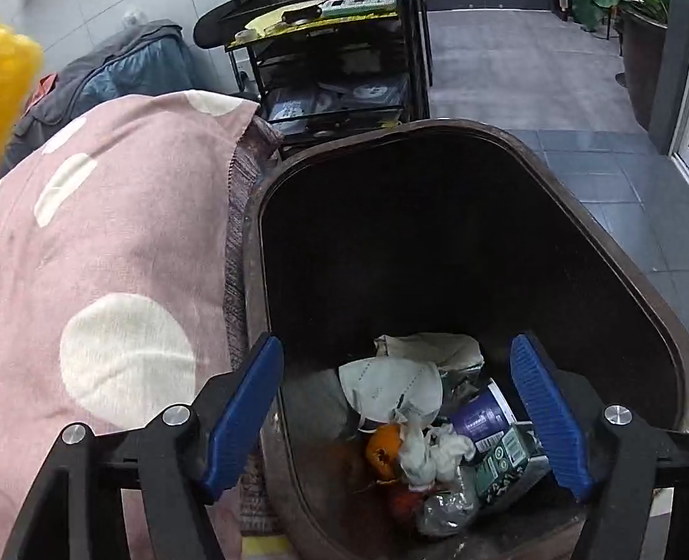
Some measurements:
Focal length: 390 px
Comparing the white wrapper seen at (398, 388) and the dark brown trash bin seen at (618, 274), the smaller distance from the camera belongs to the dark brown trash bin.
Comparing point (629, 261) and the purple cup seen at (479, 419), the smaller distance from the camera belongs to point (629, 261).
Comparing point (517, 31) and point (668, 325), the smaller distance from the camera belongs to point (668, 325).
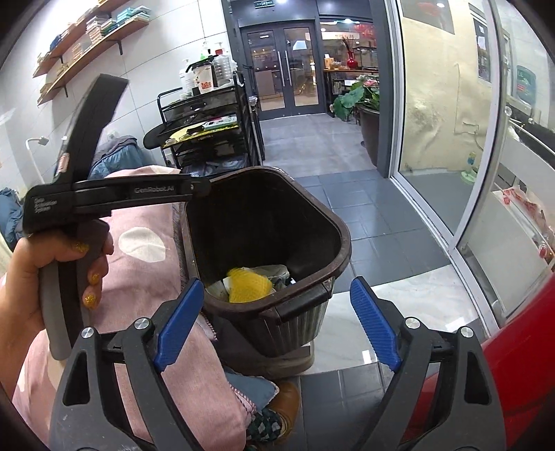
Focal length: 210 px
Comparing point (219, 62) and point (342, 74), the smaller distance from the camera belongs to point (219, 62).
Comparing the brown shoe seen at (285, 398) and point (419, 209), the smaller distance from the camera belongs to the brown shoe seen at (285, 398).
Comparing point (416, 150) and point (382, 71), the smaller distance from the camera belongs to point (382, 71).
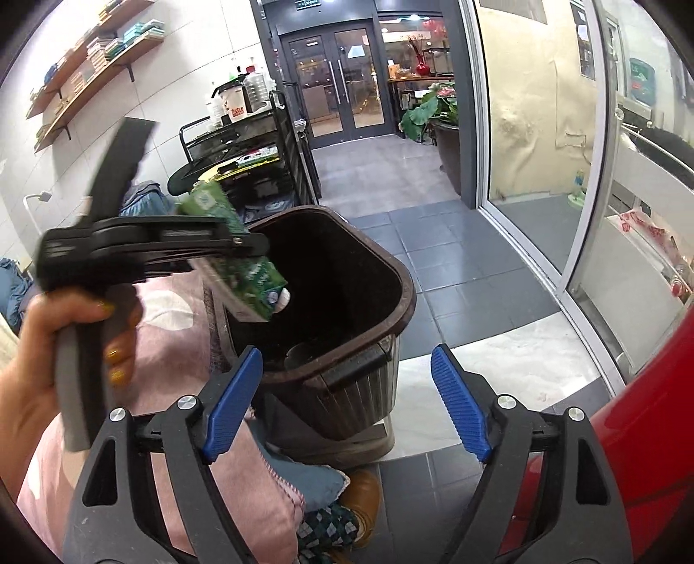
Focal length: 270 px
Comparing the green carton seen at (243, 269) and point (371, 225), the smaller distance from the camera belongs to the green carton seen at (243, 269).
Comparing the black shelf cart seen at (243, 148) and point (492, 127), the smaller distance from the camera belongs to the black shelf cart seen at (243, 148).
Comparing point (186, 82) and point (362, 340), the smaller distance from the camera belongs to point (362, 340).
